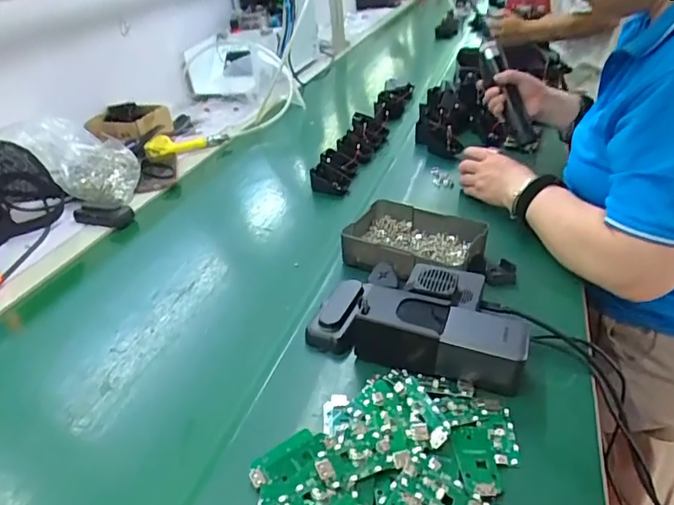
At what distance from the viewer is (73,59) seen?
1335 mm

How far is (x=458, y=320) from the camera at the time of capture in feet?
1.63

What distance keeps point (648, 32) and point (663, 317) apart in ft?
1.19

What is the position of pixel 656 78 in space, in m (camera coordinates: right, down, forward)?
(0.349, -0.190, 0.583)

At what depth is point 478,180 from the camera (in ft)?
2.63

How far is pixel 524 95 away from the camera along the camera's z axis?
0.93 m

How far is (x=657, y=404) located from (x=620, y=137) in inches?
15.45

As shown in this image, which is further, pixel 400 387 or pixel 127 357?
pixel 127 357

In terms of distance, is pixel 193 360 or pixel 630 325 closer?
pixel 193 360

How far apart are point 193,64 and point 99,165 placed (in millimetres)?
617

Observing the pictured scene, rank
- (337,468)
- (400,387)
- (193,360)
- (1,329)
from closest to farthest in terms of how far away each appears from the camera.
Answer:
1. (337,468)
2. (400,387)
3. (193,360)
4. (1,329)

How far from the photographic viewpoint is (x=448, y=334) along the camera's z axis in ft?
1.57

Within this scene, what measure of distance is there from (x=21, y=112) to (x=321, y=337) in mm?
1307

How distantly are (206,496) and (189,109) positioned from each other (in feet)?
3.95

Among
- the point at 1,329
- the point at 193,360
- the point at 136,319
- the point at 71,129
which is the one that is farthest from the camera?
the point at 71,129

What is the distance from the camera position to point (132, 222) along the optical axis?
868mm

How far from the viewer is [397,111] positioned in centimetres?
127.4

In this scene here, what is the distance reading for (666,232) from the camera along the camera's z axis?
0.56 m

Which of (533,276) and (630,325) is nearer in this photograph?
(533,276)

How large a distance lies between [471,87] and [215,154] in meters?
0.60

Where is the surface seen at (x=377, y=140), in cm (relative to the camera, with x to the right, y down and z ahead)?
(8.3, -23.3, 106.4)

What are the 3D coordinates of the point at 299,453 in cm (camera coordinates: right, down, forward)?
(-3.1, 16.6, 42.2)

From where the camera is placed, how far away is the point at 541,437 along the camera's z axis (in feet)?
1.46
